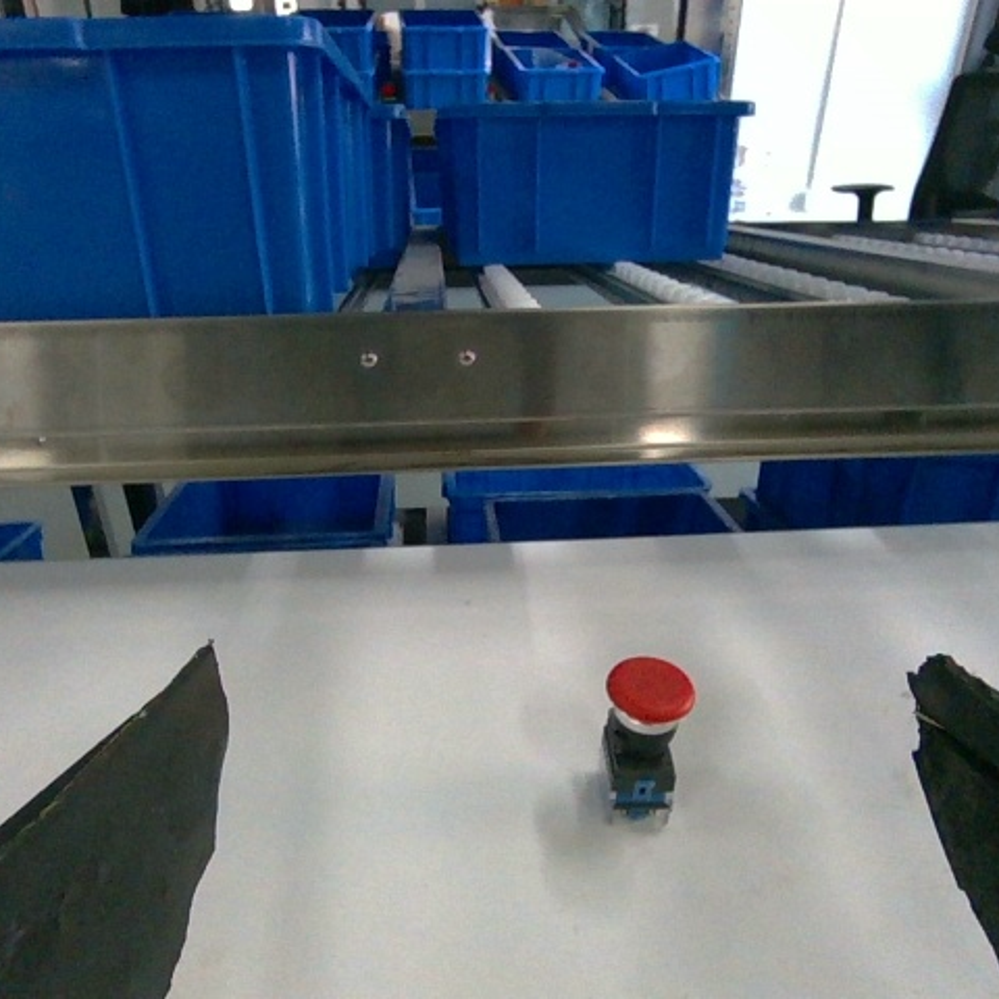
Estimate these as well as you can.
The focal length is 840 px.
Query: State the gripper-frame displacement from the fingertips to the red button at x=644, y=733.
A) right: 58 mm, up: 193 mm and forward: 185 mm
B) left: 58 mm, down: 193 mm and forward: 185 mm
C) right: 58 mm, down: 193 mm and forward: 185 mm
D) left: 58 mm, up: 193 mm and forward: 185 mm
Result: C
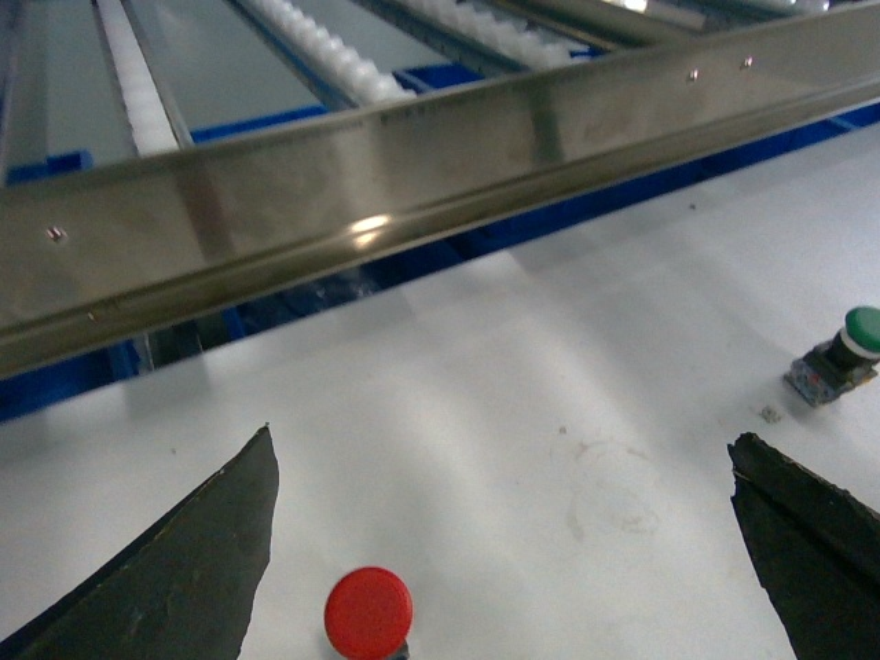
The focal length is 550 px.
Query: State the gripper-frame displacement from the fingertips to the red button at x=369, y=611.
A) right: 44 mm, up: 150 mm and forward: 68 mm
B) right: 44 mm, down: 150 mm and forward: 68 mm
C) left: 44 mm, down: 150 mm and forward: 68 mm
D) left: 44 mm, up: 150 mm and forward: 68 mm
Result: C
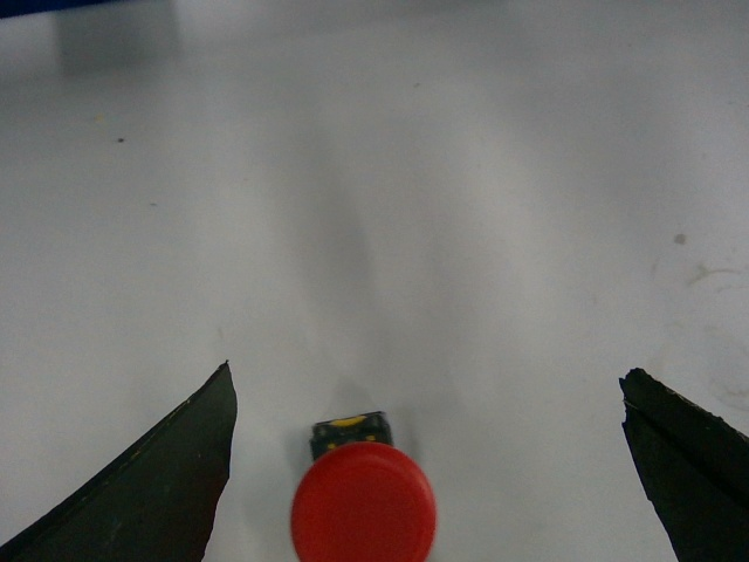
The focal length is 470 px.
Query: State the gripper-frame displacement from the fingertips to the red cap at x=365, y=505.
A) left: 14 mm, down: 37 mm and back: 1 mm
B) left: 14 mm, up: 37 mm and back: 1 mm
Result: A
